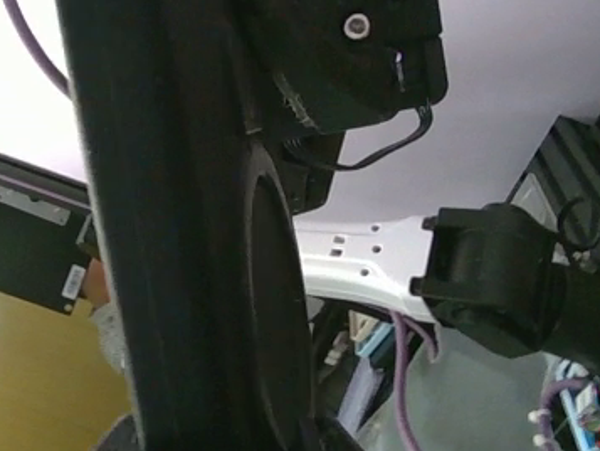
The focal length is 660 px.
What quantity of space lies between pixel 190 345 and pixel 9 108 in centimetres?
79.2

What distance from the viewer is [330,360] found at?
55.08 inches

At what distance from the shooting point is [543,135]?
74.7 cm

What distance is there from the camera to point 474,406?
0.682 meters

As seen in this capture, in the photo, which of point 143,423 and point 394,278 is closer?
point 143,423

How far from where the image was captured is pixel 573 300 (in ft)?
1.497

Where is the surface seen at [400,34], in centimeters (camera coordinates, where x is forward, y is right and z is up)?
(19.5, 2.9, 5.5)

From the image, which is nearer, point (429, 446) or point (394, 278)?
point (394, 278)

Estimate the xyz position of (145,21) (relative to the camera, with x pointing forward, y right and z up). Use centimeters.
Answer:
(6.7, -1.6, 2.2)

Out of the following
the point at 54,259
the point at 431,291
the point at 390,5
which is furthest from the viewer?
the point at 54,259

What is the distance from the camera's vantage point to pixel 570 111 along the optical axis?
730 millimetres

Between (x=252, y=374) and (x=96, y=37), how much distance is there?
4.2cm

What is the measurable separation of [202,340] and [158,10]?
3.6cm

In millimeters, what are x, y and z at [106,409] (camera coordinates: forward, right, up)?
(3659, -1108, -1056)

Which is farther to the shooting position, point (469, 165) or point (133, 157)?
point (469, 165)

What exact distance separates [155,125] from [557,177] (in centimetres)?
67.1

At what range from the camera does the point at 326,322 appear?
4.627 feet

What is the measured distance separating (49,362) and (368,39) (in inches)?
154.23

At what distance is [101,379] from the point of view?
12.210 ft

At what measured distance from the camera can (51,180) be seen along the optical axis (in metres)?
0.815

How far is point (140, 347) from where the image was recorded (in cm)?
7.3

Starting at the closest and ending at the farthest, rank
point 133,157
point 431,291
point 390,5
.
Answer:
point 133,157
point 390,5
point 431,291
